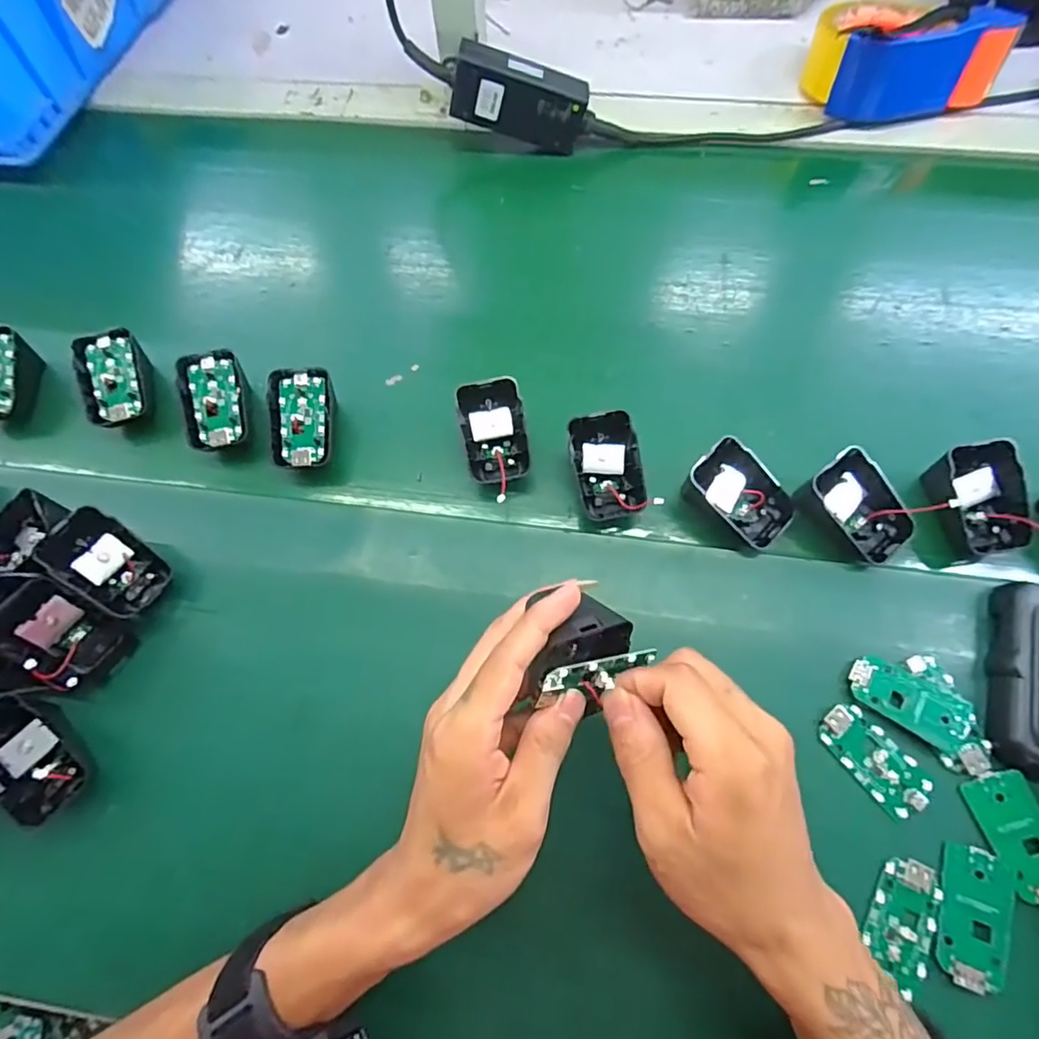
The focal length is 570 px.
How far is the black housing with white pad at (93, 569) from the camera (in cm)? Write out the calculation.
Edges: (55, 528), (155, 604)
Real size ~ 7.8 cm
Size in pixels = sqrt((155 - 55)**2 + (604 - 528)**2) = 126 px
Distance = focal length * real size / size in pixels = 570 * 7.8 / 126 = 35.3 cm
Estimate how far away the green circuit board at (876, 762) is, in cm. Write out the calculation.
Edges: (825, 714), (925, 809)
Real size ~ 7.8 cm
Size in pixels = sqrt((925 - 825)**2 + (809 - 714)**2) = 138 px
Distance = focal length * real size / size in pixels = 570 * 7.8 / 138 = 32.2 cm
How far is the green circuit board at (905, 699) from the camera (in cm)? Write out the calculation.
Edges: (854, 661), (980, 738)
Real size ~ 8.5 cm
Size in pixels = sqrt((980 - 854)**2 + (738 - 661)**2) = 148 px
Distance = focal length * real size / size in pixels = 570 * 8.5 / 148 = 32.7 cm
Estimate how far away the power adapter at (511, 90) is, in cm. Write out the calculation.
Edges: (453, 72), (584, 122)
Real size ~ 12.1 cm
Size in pixels = sqrt((584 - 453)**2 + (122 - 72)**2) = 140 px
Distance = focal length * real size / size in pixels = 570 * 12.1 / 140 = 49.3 cm
